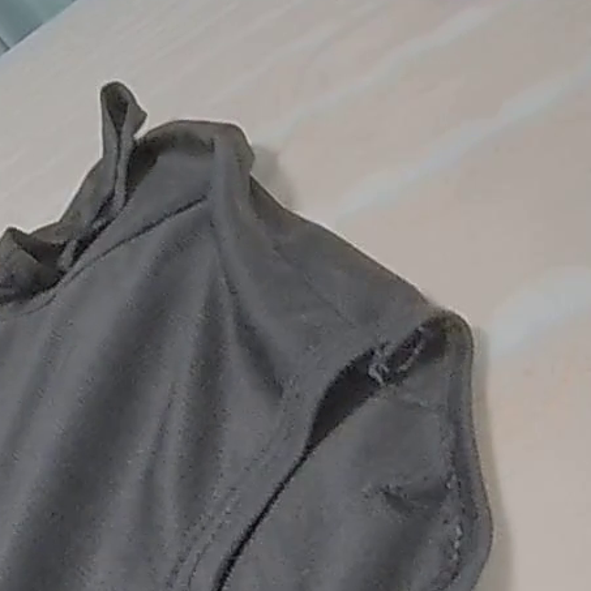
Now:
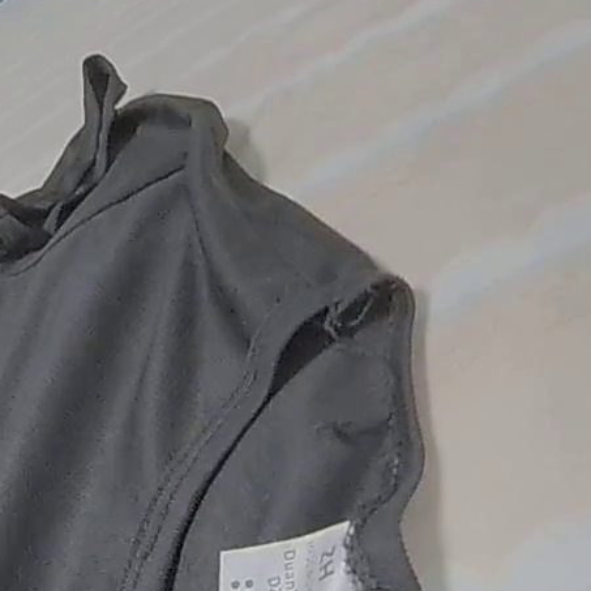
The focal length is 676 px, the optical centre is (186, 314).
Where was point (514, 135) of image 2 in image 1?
[573, 151]
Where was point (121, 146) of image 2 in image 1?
[141, 177]
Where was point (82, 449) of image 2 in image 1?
[95, 508]
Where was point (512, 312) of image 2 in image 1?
[586, 351]
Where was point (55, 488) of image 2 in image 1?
[64, 552]
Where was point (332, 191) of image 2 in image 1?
[370, 218]
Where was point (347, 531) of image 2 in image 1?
out of view
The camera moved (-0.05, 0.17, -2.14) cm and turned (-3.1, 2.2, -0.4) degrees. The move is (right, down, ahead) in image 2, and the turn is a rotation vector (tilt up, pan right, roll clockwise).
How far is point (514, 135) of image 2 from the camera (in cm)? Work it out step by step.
In image 1: (573, 151)
Lens distortion: too large to triangulate
Depth by eye ~ 18.6 cm
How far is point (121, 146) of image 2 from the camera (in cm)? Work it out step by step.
In image 1: (141, 177)
Lens distortion: small
Without the rotation = (141, 177) rotated by (3.1, -2.2, 0.4) degrees = (115, 138)
Disparity in y = 138 - 146 = -8 px, too small to triangulate
Depth by eye ~ 32.8 cm
